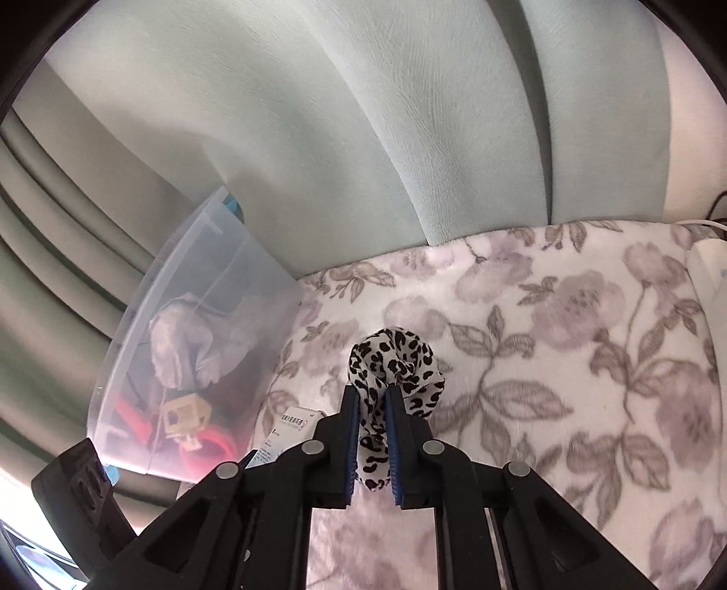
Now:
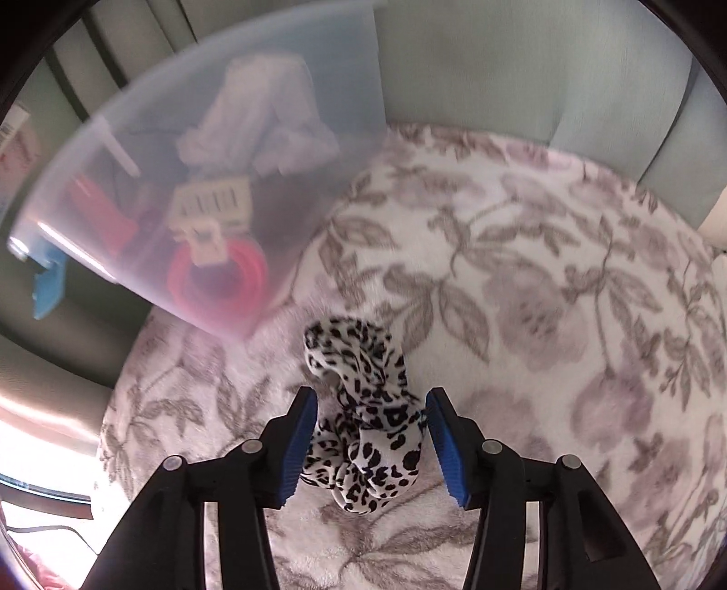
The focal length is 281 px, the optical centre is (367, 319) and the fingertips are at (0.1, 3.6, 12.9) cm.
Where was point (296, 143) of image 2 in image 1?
[213, 362]
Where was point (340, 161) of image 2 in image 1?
[265, 339]
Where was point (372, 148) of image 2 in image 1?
[289, 313]
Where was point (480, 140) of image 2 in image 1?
[367, 269]
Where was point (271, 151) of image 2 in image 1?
[203, 370]
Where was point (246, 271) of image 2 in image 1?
[217, 448]
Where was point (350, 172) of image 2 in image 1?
[278, 343]
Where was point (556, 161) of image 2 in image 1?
[437, 261]
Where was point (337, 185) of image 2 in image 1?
[272, 357]
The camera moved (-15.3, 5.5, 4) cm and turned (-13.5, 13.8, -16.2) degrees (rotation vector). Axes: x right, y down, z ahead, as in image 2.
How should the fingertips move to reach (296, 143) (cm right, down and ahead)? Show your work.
In image 1: (213, 362)
Lens distortion: too large to triangulate
Estimated depth: about 15.1 cm
Right of the camera: about -4.6 cm
Down from the camera: about -11.4 cm
From the fingertips = (right, down, depth) - fingertips = (-4.6, -11.4, 15.1) - (0.1, 3.6, 12.9) = (-4.7, -15.0, 2.2) cm
If I closed now, would that point be between the fingertips? no
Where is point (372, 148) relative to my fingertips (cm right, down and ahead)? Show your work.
In image 1: (289, 313)
Lens distortion: large, but it mostly cancels out here
With the camera's turn undone = (289, 313) rotated by (13.5, -13.8, 16.2) degrees = (220, 206)
Shift in x = 220 - 372 = -152 px
Pixels from centre = 220 - 367 = -147 px
Depth = (focal length * move right - pixels from centre * move ahead) / shift = (281 * (-15.3) - (-147) * 4) / (-152) = (-4299.3 - (-588)) / (-152) = -3711.3 / (-152) = 24.4 cm
Right of the camera: about 0.5 cm
Down from the camera: about -17.1 cm
From the fingertips = (right, down, depth) - fingertips = (0.5, -17.1, 24.4) - (0.1, 3.6, 12.9) = (0.4, -20.7, 11.5) cm
If I closed now, would that point be between the fingertips? no
